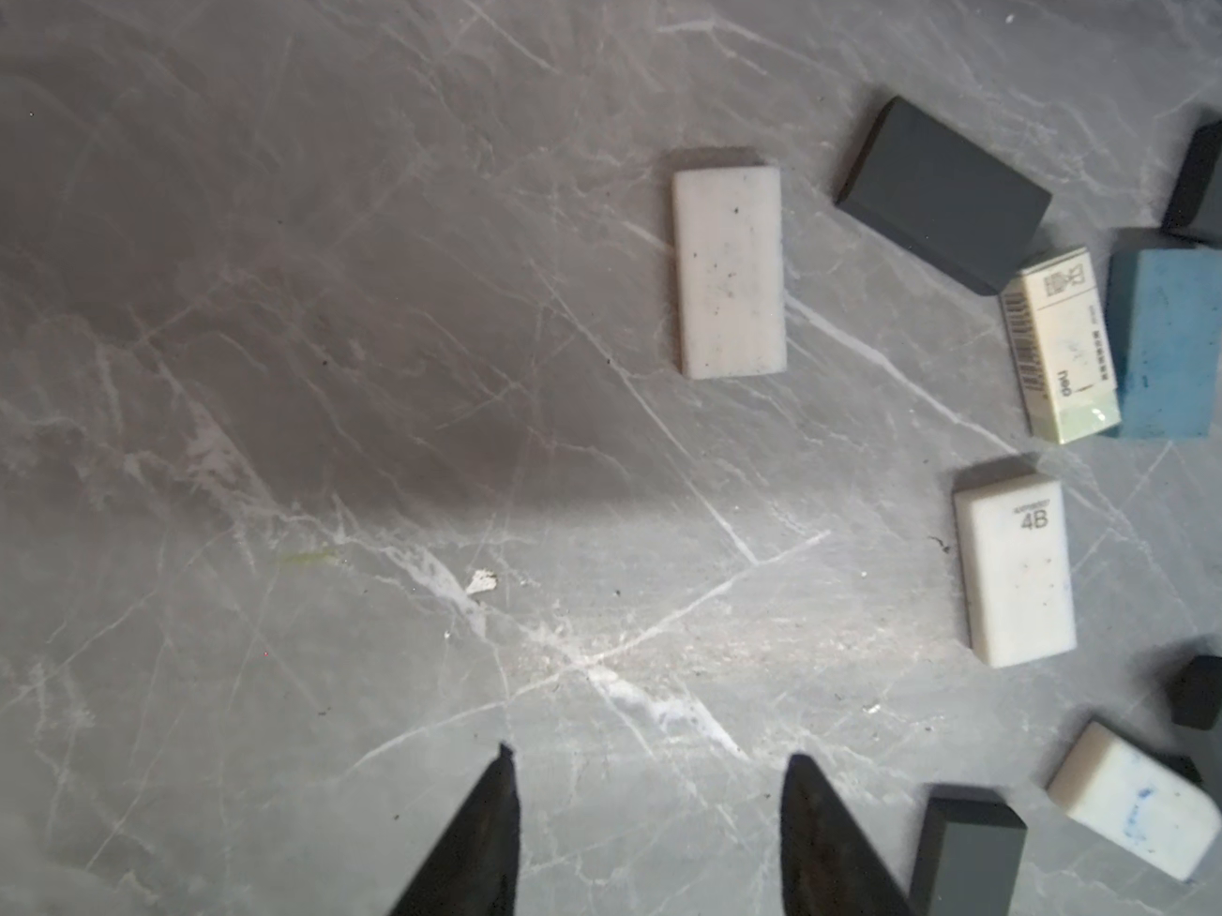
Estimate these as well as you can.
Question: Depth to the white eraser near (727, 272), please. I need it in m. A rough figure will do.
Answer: roughly 0.14 metres

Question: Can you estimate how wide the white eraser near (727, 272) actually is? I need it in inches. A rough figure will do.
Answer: roughly 1 inch

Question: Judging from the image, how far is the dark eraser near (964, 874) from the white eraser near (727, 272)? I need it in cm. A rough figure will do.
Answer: roughly 17 centimetres

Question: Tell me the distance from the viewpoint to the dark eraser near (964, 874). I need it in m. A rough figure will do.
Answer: roughly 0.17 metres

